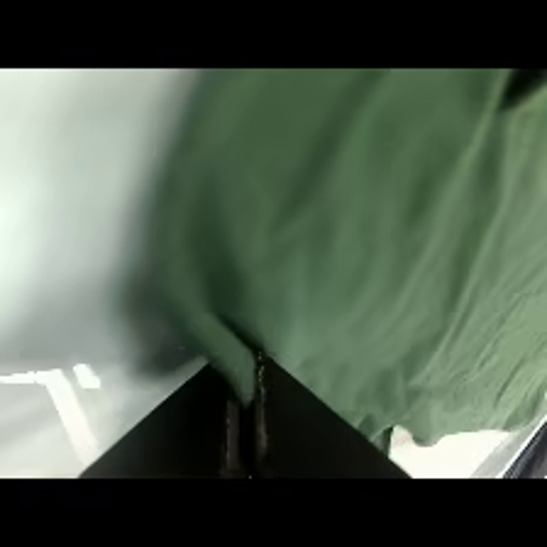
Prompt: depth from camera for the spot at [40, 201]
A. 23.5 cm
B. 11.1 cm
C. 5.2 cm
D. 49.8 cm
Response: B

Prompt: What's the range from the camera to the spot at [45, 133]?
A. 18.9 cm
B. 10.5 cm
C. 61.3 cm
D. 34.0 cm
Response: B

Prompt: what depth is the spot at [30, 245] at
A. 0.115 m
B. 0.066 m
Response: A

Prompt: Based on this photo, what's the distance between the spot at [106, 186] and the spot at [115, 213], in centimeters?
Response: 0.7 cm

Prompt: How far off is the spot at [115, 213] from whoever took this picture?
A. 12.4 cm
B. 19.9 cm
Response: A

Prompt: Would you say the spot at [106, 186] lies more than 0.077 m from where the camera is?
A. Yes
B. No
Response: A

